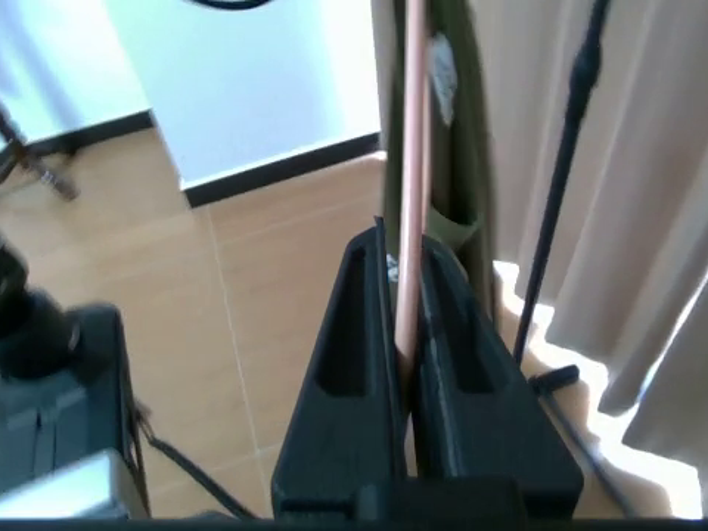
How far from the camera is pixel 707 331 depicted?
72.6 cm

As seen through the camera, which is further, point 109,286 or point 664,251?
point 109,286

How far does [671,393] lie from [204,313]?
48.49 inches

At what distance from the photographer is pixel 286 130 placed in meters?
1.852

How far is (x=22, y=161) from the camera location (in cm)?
213.1

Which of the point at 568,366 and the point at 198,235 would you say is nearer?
the point at 568,366

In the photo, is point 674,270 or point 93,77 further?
point 93,77

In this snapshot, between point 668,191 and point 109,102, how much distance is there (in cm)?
246.1

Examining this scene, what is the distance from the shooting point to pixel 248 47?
161.1 centimetres

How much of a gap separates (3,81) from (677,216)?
266.0 centimetres

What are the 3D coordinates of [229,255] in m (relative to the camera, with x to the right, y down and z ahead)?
(-0.430, -0.034, 1.651)

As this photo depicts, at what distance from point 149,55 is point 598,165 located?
1.401 meters

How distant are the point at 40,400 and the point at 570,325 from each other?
98.4 centimetres

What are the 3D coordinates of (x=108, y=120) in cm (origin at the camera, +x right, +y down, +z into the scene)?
(-123.9, -73.3, 239.6)

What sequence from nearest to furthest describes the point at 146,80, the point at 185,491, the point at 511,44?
1. the point at 511,44
2. the point at 185,491
3. the point at 146,80

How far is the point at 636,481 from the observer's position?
3.018 ft

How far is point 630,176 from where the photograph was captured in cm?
71.4

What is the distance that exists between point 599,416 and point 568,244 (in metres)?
0.379

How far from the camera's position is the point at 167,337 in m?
1.461

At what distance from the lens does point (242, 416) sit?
3.996 feet

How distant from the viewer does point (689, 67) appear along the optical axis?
21.70 inches

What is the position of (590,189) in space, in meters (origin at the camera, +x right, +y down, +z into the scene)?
(0.434, -0.139, 0.866)

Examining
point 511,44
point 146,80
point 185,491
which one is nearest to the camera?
point 511,44
